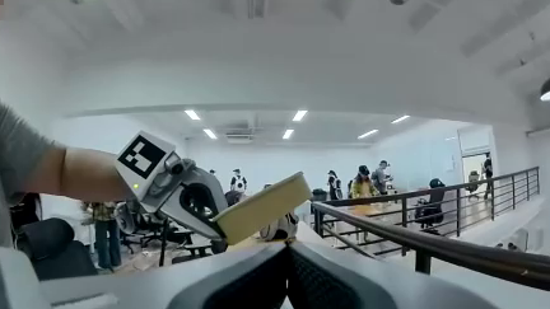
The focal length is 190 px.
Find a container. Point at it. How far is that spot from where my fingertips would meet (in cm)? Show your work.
Where the fingertips would meet: pixel (278, 240), depth ≈ 10.7 cm
Container: pixel (265, 205), depth ≈ 26.8 cm
Ahead = object depth − fingertip depth = 26.8 − 10.7 = 16.1 cm
Right of the fingertips ≈ -2.8 cm
Down from the fingertips ≈ 2.6 cm
Distance = √(ahead² + right² + down²) = √(16.1² + (-2.8)² + 2.6²) = 16.5 cm
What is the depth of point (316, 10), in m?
2.48
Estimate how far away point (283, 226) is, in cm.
164.7
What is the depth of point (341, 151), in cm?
513.3
